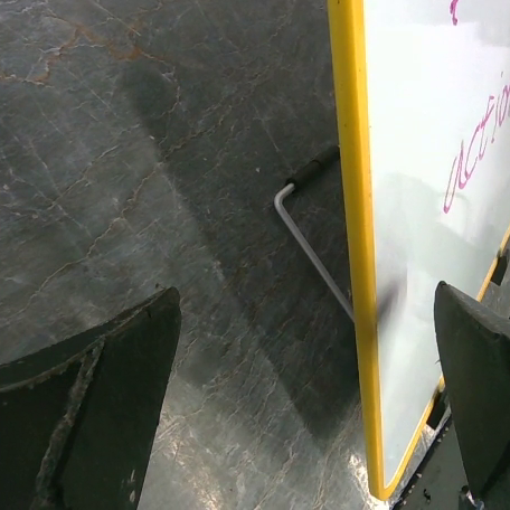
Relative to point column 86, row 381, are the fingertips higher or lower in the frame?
The fingertips are higher in the frame.
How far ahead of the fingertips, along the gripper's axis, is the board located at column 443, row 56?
Approx. 2.2 in.
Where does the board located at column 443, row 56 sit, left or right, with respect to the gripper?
Right, no doubt.
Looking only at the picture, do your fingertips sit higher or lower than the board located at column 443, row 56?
In the picture, the fingertips appear lower than the board located at column 443, row 56.
